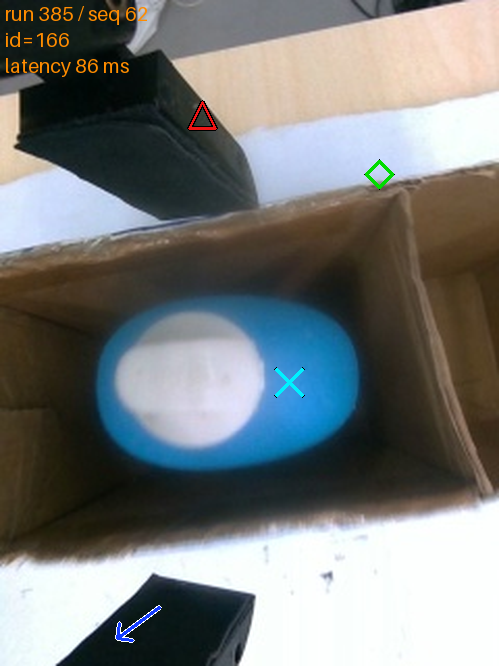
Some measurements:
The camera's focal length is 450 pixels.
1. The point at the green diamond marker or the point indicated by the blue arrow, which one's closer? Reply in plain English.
The point indicated by the blue arrow, by the look of it.
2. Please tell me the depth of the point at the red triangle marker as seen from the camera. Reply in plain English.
It's roughly 3.0 inches from the lens.
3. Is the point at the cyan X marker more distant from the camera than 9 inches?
nope
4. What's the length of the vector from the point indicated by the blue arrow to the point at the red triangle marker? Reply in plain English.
It comes to 3.7 inches.
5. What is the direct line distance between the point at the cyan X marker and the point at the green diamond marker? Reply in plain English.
approx 9.6 inches
